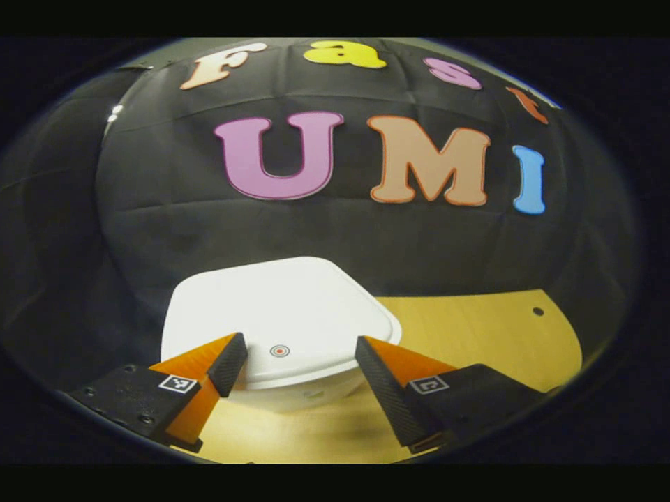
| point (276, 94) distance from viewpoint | 0.407 meters |
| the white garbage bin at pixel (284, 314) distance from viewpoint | 0.182 meters |
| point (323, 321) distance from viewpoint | 0.175 meters |
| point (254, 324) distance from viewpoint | 0.167 meters |
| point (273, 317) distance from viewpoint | 0.177 meters |
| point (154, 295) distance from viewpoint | 0.629 meters |
